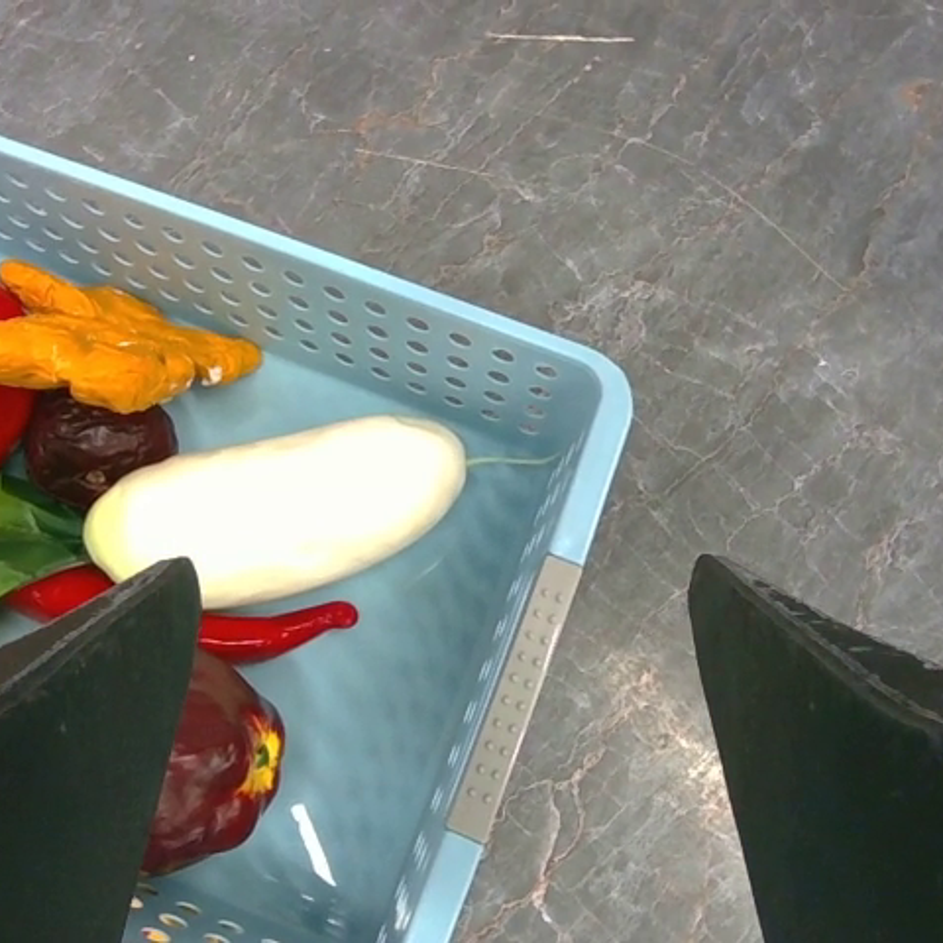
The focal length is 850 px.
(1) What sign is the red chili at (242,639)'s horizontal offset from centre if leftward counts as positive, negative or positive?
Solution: positive
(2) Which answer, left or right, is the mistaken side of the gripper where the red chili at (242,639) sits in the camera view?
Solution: right
